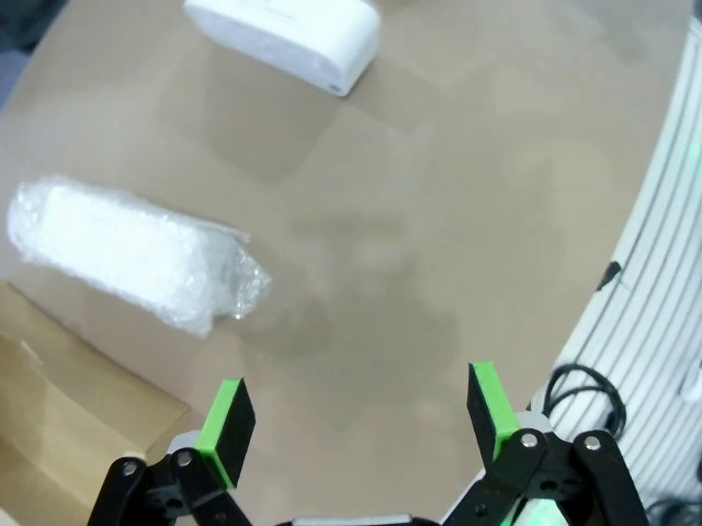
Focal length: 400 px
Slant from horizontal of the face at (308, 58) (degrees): 89 deg
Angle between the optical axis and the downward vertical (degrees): 1 deg
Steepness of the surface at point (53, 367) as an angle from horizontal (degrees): 87 deg
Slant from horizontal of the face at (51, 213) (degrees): 6 deg
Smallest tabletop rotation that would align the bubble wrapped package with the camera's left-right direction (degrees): 20 deg
